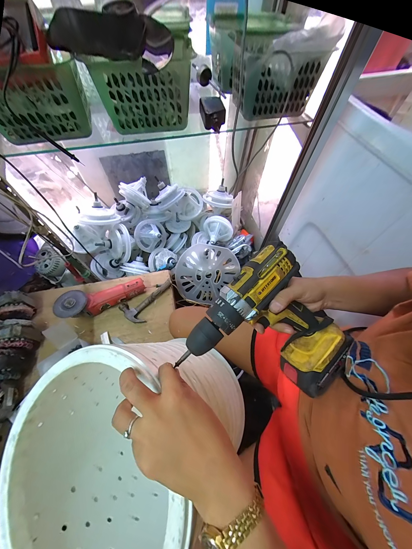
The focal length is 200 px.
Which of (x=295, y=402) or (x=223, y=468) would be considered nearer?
(x=223, y=468)

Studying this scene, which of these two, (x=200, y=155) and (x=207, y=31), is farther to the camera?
(x=200, y=155)

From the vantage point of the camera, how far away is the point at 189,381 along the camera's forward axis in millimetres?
305

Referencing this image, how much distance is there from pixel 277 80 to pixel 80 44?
1.508 feet

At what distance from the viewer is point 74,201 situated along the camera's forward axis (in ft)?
2.911

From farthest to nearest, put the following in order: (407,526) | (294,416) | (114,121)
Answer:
1. (114,121)
2. (294,416)
3. (407,526)

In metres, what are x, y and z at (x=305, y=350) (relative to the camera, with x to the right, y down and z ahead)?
(0.153, 0.117, 0.304)

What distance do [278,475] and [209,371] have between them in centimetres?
21.1

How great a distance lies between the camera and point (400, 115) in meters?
0.505

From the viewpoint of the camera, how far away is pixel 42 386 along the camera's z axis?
0.304m

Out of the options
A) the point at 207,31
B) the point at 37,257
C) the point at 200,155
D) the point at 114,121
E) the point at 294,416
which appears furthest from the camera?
the point at 200,155

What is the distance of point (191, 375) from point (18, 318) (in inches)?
25.27

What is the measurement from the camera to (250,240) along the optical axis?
38.25 inches

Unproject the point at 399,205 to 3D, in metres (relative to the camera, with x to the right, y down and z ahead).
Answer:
(0.401, -0.144, 0.409)

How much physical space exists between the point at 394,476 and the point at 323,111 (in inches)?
27.98

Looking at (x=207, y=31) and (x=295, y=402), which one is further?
(x=207, y=31)

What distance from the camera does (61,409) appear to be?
36.4 centimetres

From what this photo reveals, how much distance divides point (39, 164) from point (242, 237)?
86.3 cm

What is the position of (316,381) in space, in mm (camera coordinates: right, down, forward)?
(163, 158, 292)

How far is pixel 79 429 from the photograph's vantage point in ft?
1.308

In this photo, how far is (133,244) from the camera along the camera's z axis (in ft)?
2.998

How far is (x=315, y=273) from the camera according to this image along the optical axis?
702 millimetres

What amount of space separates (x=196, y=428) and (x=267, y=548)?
0.317 ft
